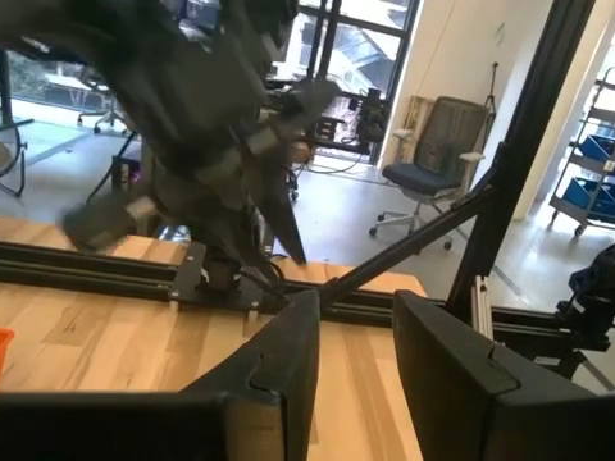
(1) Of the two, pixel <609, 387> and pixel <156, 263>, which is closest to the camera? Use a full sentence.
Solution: Between pixel <609, 387> and pixel <156, 263>, the one closer to the camera is pixel <156, 263>.
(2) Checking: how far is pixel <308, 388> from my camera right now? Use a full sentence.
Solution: Looking through the camera, pixel <308, 388> is about 0.08 metres away.
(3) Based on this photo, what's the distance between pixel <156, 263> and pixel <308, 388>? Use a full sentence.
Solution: The distance of pixel <156, 263> from pixel <308, 388> is about 0.61 metres.
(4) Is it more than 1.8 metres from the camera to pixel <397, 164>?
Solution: yes
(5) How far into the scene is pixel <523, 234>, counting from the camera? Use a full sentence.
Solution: The image puts pixel <523, 234> at a depth of 3.98 metres.
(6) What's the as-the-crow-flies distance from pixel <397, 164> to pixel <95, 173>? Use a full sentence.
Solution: The actual distance between pixel <397, 164> and pixel <95, 173> is close to 2.47 metres.
